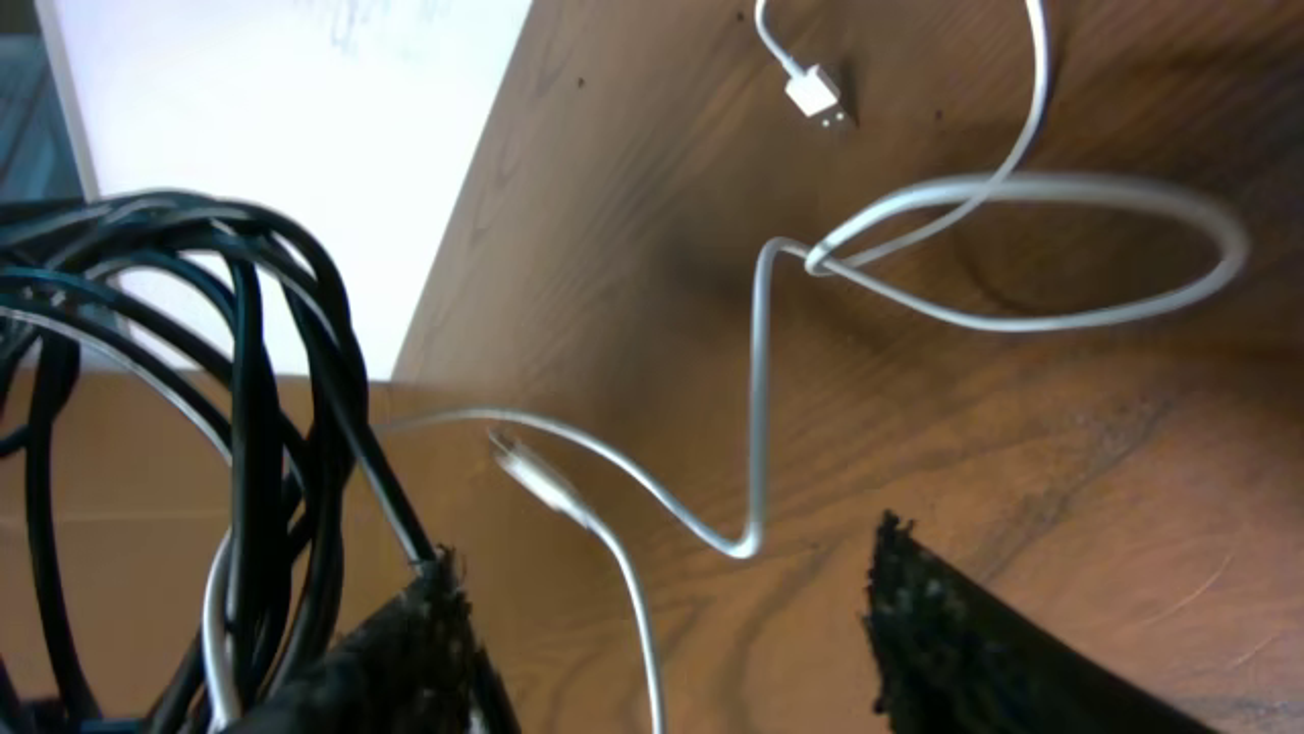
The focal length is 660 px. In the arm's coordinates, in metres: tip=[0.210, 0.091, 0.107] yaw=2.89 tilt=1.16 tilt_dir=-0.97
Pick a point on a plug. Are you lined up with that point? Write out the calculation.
Plug: pixel (811, 90)
Going straight down, the gripper lands at: (1095, 573)
Gap right in the image ≈ -0.073 m
Gap up in the image ≈ 0.169 m
Image right, in the arm's axes = (cos(yaw), sin(yaw)) = (cos(2.89), sin(2.89)) = (-0.969, 0.249)
Image up, in the arm's axes = (-sin(yaw), cos(yaw)) = (-0.249, -0.969)
Move = gap right × image right + gap up × image up = -0.073 × (-0.969, 0.249) + 0.169 × (-0.249, -0.969) = (0.029, -0.182) m
Target = tip + move = (0.210, 0.091) + (0.029, -0.182) = (0.239, -0.091) m
Distance to move = √(0.029² + (-0.182)²) = 0.184 m
Lined up (within 0.02 m)? 0.184 ≥ 0.02, so no
